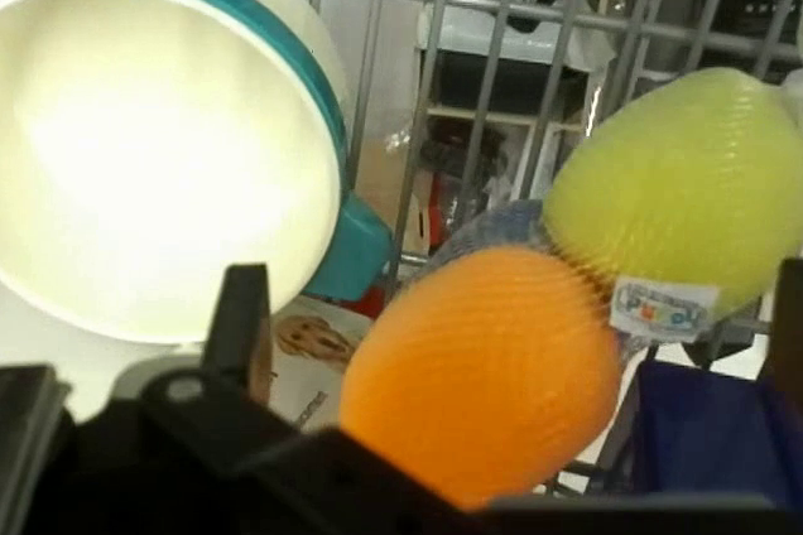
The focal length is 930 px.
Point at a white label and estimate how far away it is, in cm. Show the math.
Pixel: (660, 311)
Edge pixels: (612, 305), (711, 315)
Span in the image = √((711 − 612)² + (315 − 305)²) = 100 px
Real span ≈ 2.5 cm
Distance from the camera = focal length × real span / span in the image = 930 × 2.5 / 100 = 23.2 cm
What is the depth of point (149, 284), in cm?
29.5
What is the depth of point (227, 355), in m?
0.125
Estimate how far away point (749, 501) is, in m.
0.098
